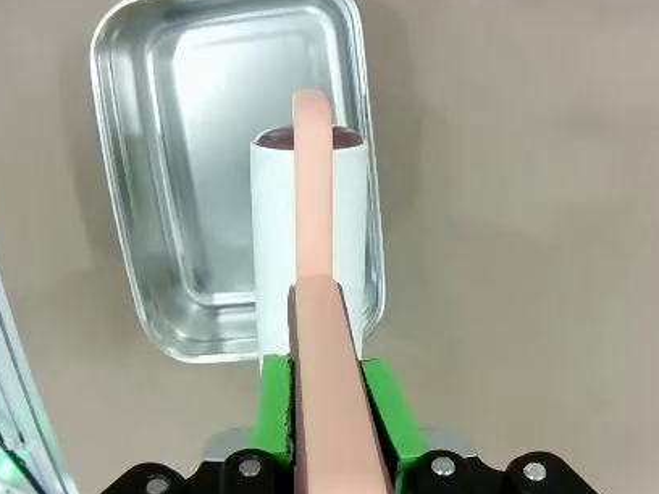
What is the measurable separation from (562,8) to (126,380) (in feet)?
1.16

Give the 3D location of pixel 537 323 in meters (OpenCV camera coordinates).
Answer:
(0.130, 0.048, 0.350)

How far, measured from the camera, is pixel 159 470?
10.7 cm

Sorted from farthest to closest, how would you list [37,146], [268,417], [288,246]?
1. [37,146]
2. [288,246]
3. [268,417]

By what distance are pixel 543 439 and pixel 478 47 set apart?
26.5 centimetres

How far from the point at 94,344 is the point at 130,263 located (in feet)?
0.37

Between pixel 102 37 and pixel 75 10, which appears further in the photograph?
pixel 75 10

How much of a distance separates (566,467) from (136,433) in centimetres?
33.9

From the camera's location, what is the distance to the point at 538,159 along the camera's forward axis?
319mm

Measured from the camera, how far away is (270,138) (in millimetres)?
213

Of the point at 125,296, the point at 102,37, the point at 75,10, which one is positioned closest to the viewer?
the point at 102,37

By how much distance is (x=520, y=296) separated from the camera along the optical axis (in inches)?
13.56

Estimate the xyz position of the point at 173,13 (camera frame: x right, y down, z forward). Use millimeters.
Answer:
(-81, -120, 279)

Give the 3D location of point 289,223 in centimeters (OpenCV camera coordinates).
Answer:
(-1.4, -0.8, 20.0)

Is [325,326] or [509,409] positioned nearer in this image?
[325,326]

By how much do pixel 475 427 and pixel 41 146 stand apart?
13.02 inches

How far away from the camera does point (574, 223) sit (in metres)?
0.33

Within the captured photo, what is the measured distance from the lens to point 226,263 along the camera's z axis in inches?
13.34

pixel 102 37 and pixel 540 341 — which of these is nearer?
pixel 102 37

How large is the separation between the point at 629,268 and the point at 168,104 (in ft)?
0.97

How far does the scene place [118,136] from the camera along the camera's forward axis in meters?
0.27

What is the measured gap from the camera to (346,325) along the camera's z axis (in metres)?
0.16

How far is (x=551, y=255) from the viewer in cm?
33.7
